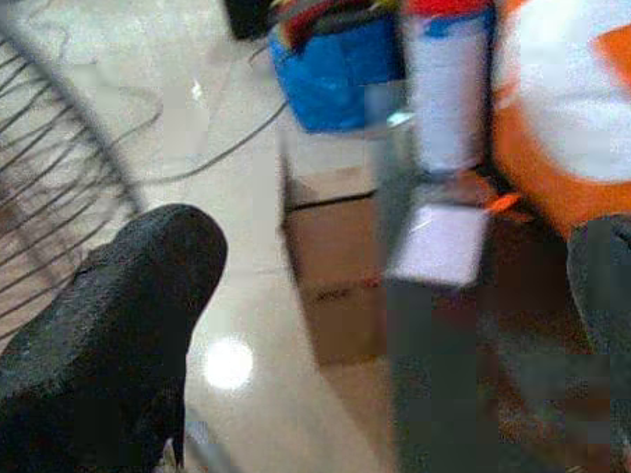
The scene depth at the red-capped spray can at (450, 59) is 0.398 m.
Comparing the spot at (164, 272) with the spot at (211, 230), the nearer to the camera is the spot at (164, 272).
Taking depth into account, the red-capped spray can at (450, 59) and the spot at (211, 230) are 0.342 m apart.
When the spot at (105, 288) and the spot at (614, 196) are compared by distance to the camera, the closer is the spot at (105, 288).
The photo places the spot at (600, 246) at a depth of 0.088 m.
